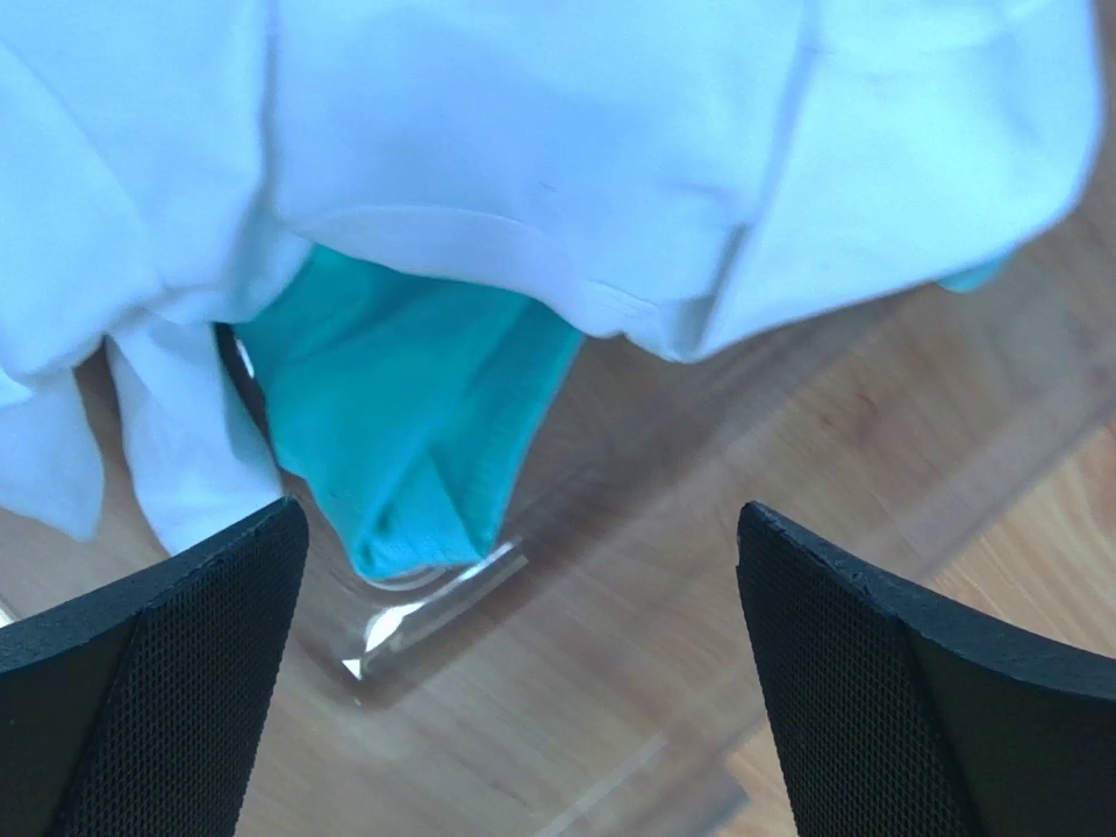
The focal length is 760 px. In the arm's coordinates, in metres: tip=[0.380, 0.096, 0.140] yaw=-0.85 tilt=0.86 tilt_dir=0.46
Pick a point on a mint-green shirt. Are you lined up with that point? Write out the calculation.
Mint-green shirt: at (415, 410)
Spot straight below the gripper: (459, 484)
Error right in the picture: about -0.012 m
Error up in the picture: about 0.020 m
Picture right, in the arm's axes = (cos(yaw), sin(yaw)) = (cos(-0.85), sin(-0.85)) = (0.660, -0.751)
Picture up, in the arm's axes = (-sin(yaw), cos(yaw)) = (0.751, 0.660)
Move = error right * picture right + error up * picture up = -0.012 * (0.660, -0.751) + 0.020 * (0.751, 0.660) = (0.007, 0.022) m
New position = tip + move = (0.380, 0.096) + (0.007, 0.022) = (0.387, 0.118) m
Distance to move = sqrt(0.007^2 + 0.022^2) = 0.023 m
Lined up (within 0.02 m)? 0.023 >= 0.02, so no
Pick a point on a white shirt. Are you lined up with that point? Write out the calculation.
White shirt: at (502, 157)
Spot straight below the gripper: (459, 484)
Error right in the picture: about 0.006 m
Error up in the picture: about 0.083 m
Picture right, in the arm's axes = (cos(yaw), sin(yaw)) = (cos(-0.85), sin(-0.85)) = (0.660, -0.751)
Picture up, in the arm's axes = (-sin(yaw), cos(yaw)) = (0.751, 0.660)
Move = error right * picture right + error up * picture up = 0.006 * (0.660, -0.751) + 0.083 * (0.751, 0.660) = (0.066, 0.050) m
New position = tip + move = (0.380, 0.096) + (0.066, 0.050) = (0.446, 0.146) m
Distance to move = sqrt(0.066^2 + 0.050^2) = 0.083 m
Lined up (within 0.02 m)? 0.083 >= 0.02, so no
